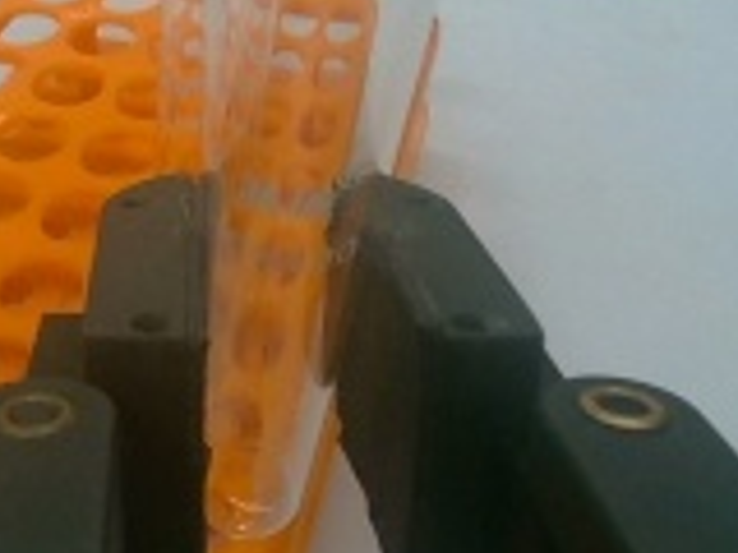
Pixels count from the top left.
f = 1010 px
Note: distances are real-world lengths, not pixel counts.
spatial distance pixel column 505, row 66 to pixel column 477, row 375 - 28.0 cm
distance from pixel column 463, row 546 to pixel column 601, row 205 - 22.7 cm
Distance (pixel column 500, row 366, pixel column 445, row 440) - 0.7 cm
nearer item, pixel column 477, row 375 vs pixel column 159, row 76 - Pixel column 477, row 375
distance camera to pixel column 445, row 440 - 7.9 cm
pixel column 505, row 66 depth (from camera) - 34.4 cm
